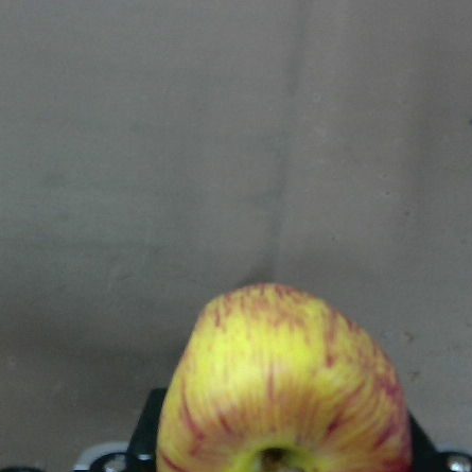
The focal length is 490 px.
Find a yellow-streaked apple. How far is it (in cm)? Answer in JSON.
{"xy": [285, 414], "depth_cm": 10.7}
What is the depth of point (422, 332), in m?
0.17
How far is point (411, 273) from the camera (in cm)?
17.1
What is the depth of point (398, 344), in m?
0.17
